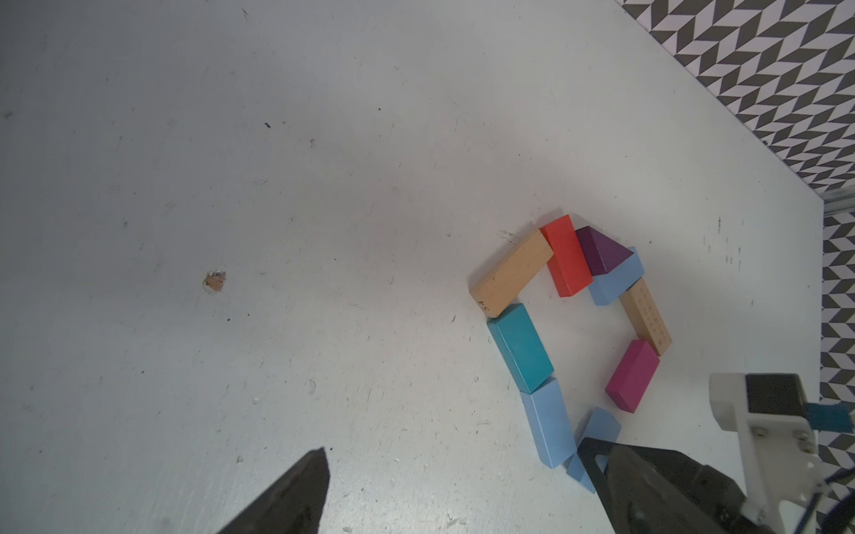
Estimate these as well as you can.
### Compute the depth of the tan block @ (500, 286) in camera coordinates.
[A] 22.9 centimeters
[B] 40.9 centimeters
[C] 12.9 centimeters
A

### Looking at the red block @ (568, 265), how wide is it?
[A] 3.3 centimeters
[B] 2.1 centimeters
[C] 1.3 centimeters
[D] 0.8 centimeters
A

### Before I do anything, I need to know how wide the tan block @ (500, 286) is.
[A] 0.6 centimeters
[B] 2.8 centimeters
[C] 0.3 centimeters
[D] 1.3 centimeters
B

### From the camera, how far is the purple triangle?
[A] 145.3 centimeters
[B] 81.4 centimeters
[C] 45.6 centimeters
[D] 25.5 centimeters
D

### In this picture, how far from the camera is the red block @ (568, 265)?
[A] 93.9 centimeters
[B] 48.9 centimeters
[C] 25.5 centimeters
C

### Roughly how long would you say the red block @ (568, 265) is?
[A] 10.6 centimeters
[B] 6.1 centimeters
B

